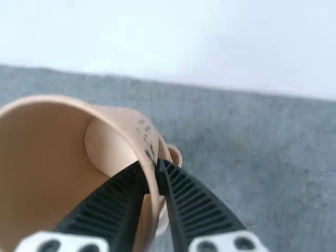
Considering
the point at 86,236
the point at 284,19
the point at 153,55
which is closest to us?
the point at 86,236

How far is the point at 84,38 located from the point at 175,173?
1.271 ft

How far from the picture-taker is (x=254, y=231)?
33.3cm

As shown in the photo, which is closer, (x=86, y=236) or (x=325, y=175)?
(x=86, y=236)

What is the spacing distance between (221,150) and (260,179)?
7.3 cm

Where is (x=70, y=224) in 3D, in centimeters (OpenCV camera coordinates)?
(-3.3, 3.5, 8.2)

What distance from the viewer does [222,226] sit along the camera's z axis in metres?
0.08

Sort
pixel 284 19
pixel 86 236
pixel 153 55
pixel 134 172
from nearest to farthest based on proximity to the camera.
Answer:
pixel 86 236, pixel 134 172, pixel 284 19, pixel 153 55

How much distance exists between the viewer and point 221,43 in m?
0.38

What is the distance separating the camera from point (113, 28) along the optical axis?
0.40 metres

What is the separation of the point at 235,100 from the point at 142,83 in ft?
0.60

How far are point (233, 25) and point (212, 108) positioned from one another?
0.14m

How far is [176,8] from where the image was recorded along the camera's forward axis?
349mm

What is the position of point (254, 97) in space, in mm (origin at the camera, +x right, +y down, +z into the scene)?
(163, -48, 441)

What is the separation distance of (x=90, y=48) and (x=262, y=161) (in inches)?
14.28

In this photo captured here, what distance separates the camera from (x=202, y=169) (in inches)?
14.88

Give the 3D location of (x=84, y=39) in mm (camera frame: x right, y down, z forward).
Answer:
(-146, -151, 428)

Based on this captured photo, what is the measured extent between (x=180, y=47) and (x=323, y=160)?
0.29m

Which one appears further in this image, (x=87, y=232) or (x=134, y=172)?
(x=134, y=172)

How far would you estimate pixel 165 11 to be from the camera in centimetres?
35.6

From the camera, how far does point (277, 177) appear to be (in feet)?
1.20

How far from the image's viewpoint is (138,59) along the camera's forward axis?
1.461ft

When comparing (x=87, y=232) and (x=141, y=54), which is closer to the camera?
(x=87, y=232)
